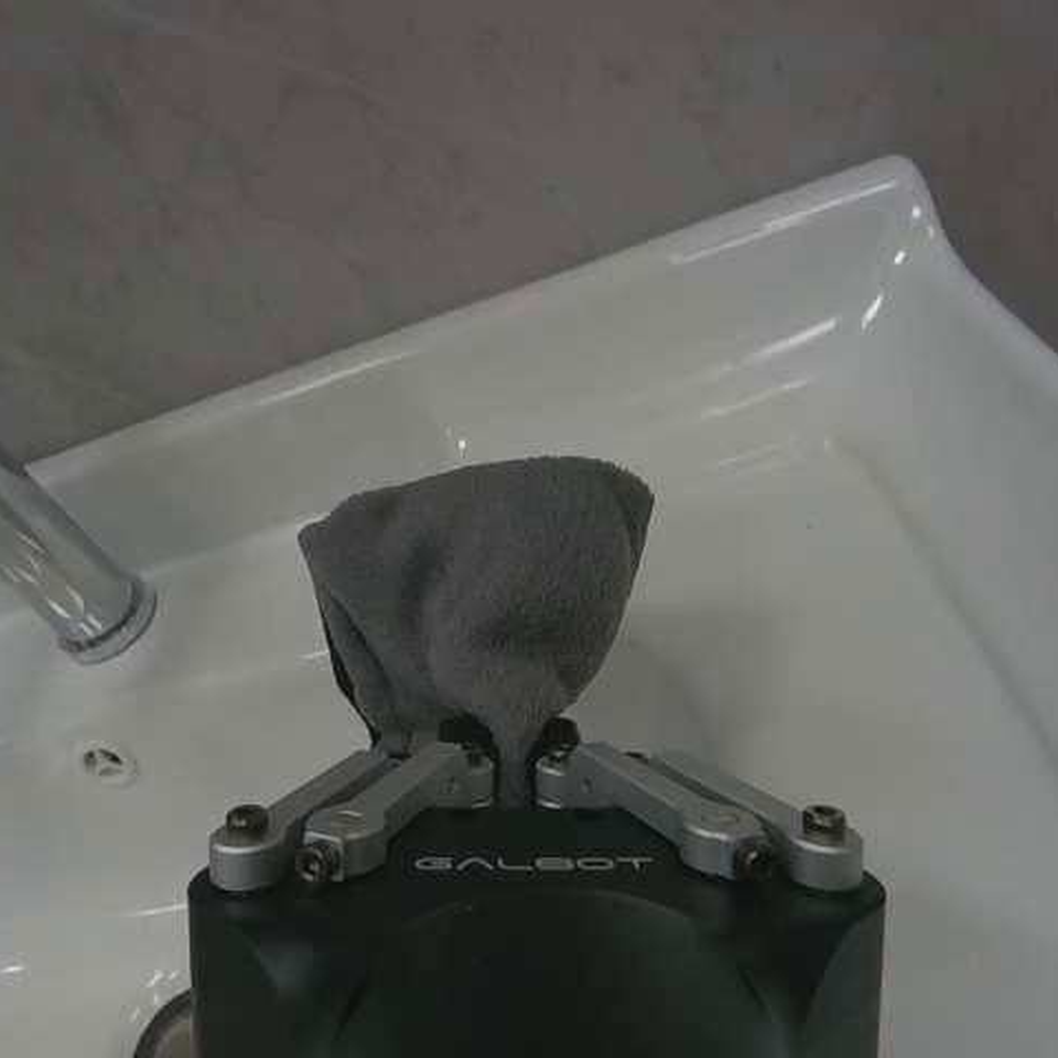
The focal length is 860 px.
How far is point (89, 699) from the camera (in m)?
0.399
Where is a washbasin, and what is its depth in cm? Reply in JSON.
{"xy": [904, 605], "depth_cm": 26.7}
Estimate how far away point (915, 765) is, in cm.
23.2
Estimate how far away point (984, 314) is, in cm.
30.0
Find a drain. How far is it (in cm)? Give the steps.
Pixel: (106, 761)
Endpoints: (80, 764), (135, 764)
Span in the image = 135 - 80 = 55 px
True span ≈ 2.6 cm
Depth = focal length · true span / span in the image = 860 · 2.6 / 55 = 40.7 cm
